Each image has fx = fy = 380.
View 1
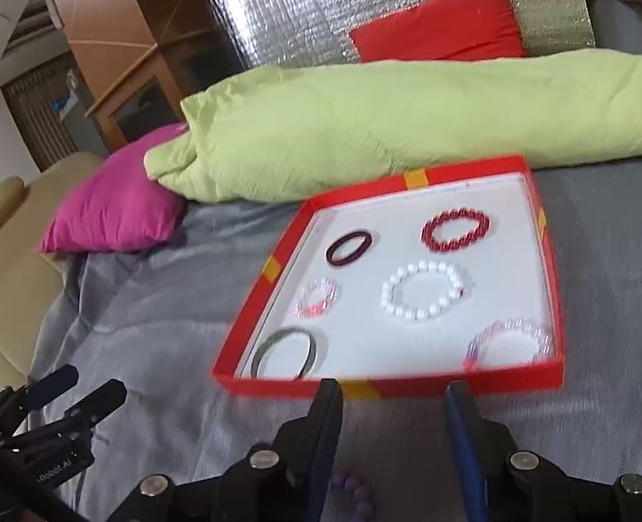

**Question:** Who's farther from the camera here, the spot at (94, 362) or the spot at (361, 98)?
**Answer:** the spot at (94, 362)

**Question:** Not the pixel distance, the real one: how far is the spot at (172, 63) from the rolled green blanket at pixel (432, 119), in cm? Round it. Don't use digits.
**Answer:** eighty-seven centimetres

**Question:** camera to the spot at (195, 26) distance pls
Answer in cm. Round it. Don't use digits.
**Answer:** ninety-six centimetres

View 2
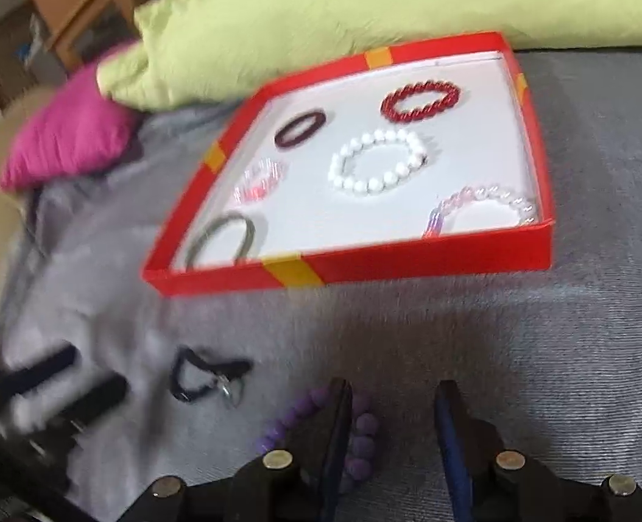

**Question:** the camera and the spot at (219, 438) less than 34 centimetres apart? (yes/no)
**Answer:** yes

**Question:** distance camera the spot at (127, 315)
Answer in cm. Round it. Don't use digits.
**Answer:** twenty-nine centimetres

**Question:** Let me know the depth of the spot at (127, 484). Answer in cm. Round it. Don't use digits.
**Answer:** nineteen centimetres

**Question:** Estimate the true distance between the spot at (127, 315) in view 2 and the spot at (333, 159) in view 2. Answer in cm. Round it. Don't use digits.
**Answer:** twenty-one centimetres

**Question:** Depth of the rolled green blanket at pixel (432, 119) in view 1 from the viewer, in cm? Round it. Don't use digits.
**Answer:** thirty-eight centimetres

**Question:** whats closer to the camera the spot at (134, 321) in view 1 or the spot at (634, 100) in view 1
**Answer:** the spot at (634, 100) in view 1

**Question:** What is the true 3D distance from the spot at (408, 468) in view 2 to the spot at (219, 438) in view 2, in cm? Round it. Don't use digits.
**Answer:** ten centimetres

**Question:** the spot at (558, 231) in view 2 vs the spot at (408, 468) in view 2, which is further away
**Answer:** the spot at (558, 231) in view 2

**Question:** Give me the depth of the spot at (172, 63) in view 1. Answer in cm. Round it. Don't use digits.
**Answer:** ninety-one centimetres

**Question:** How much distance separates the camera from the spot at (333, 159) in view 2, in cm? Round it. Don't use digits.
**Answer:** twenty-six centimetres

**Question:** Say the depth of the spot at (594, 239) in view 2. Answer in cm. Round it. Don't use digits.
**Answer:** fifteen centimetres

